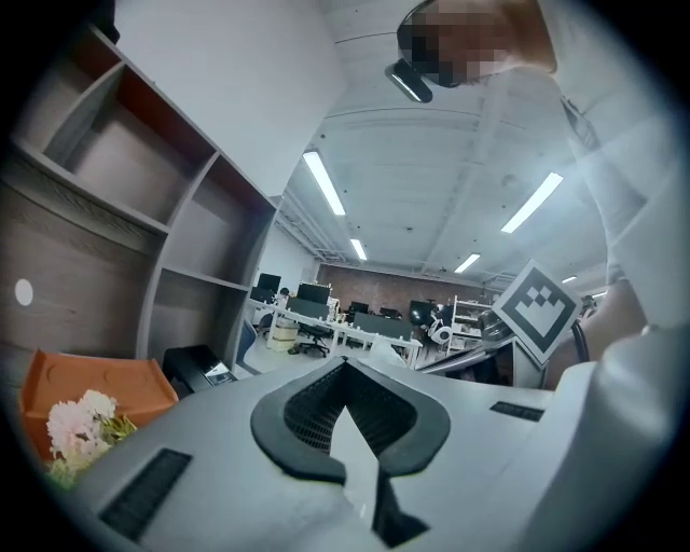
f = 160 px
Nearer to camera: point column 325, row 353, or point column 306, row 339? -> point column 325, row 353
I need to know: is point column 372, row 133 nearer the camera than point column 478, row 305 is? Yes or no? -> yes
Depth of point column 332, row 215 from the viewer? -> 3.45 m
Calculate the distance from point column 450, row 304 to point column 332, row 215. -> 4.23 m
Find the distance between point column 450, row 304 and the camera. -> 4.35 m
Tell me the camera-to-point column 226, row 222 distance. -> 0.46 m
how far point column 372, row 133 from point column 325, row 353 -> 3.75 m
